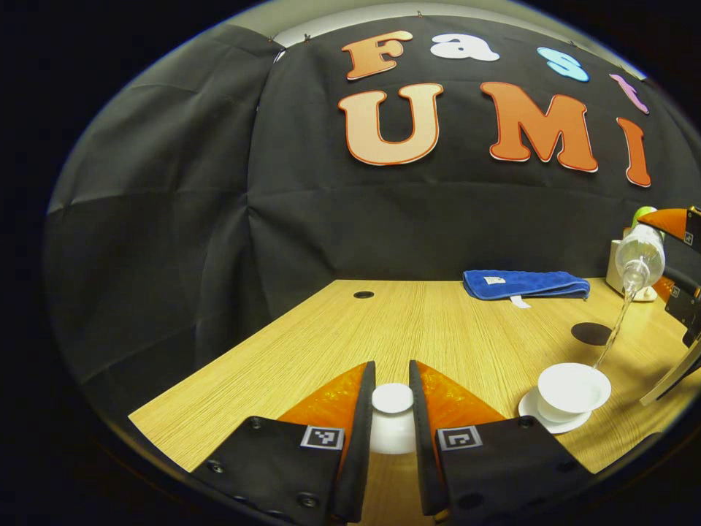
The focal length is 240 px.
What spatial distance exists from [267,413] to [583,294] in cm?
70.7

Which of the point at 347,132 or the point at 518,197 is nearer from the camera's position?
the point at 518,197

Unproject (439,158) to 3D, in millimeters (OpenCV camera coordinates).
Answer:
(231, -332, 549)

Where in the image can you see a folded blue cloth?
(525, 283)

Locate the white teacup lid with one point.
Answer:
(392,399)

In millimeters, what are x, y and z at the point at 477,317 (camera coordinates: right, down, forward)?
(259, 129, 417)

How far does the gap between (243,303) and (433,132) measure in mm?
798

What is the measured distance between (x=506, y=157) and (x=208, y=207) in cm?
81.9

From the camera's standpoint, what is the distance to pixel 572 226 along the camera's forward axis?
17.57 inches

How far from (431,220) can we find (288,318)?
471mm

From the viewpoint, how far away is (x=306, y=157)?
65.9 cm

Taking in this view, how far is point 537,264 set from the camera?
0.53 meters

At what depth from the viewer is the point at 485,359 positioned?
0.900 ft

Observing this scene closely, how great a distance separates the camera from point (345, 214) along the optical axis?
2.255 ft

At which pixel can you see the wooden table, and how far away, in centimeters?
(389,329), 41.9 centimeters

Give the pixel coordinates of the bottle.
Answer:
(640,257)

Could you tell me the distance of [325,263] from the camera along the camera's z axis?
0.75 metres

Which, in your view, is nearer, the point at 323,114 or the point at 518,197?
the point at 518,197

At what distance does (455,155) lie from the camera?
1.738 feet

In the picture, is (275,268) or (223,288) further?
(275,268)

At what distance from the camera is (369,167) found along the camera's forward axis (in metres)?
0.62

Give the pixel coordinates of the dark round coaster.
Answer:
[592, 333]
